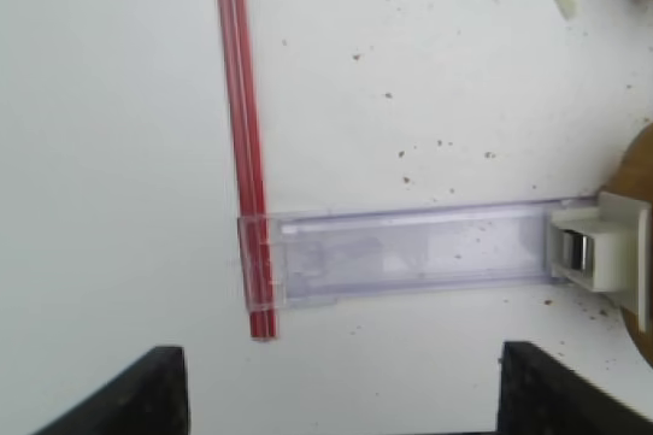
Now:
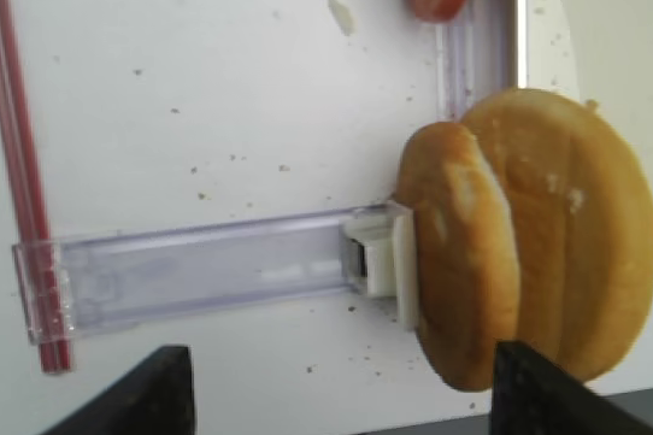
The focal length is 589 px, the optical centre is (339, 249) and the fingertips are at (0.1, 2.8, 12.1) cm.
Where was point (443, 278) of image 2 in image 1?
out of view
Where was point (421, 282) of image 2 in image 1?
[652, 280]
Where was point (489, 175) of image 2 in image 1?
out of view
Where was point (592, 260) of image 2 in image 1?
out of view
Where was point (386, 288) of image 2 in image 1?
[619, 283]
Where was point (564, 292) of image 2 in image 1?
out of view
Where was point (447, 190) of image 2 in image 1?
out of view
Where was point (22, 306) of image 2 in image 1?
[241, 274]
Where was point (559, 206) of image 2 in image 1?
out of view
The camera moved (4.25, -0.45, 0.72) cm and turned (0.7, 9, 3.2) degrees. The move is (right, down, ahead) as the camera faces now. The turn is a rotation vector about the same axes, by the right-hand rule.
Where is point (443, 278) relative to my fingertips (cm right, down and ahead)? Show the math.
Same point in image 1: out of view, so can't triangulate
Depth ≈ 17.7 cm
Right of the camera = (x - centre x) · depth / focal length = (443 - 339) · 17.7 / 589 = 3.1 cm
Down from the camera = (y - centre y) · depth / focal length = (278 - 249) · 17.7 / 589 = 0.9 cm
From the fingertips = (right, down, depth) - fingertips = (3.1, 0.9, 17.7) - (0.1, 2.8, 12.1) = (3.0, -1.9, 5.6) cm
Between the fingers? no
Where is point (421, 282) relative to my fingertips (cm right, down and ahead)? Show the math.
Same point in image 1: (652, 280)
Lens distortion: small
Corrected for the turn = (652, 280) rotated by (-0.7, -9, -3.2) degrees = (543, 271)
Parallax in x = 543 - 421 = 122 px
Pixels from centre = 543 - 339 = 204 px
Depth = (focal length · move right - pixels from centre · move ahead) / parallax = (589 · 4.25 - 204 · 0.72) / 122 = (2503.25 - 146.88) / 122 = 2356.37 / 122 = 19.3 cm
Right of the camera = (x - centre x) · depth / focal length = (421 - 339) · 19.3 / 589 = 2.7 cm
Down from the camera = (y - centre y) · depth / focal length = (282 - 249) · 19.3 / 589 = 1.1 cm
From the fingertips = (right, down, depth) - fingertips = (2.7, 1.1, 19.3) - (0.1, 2.8, 12.1) = (2.6, -1.7, 7.2) cm
Between the fingers? no
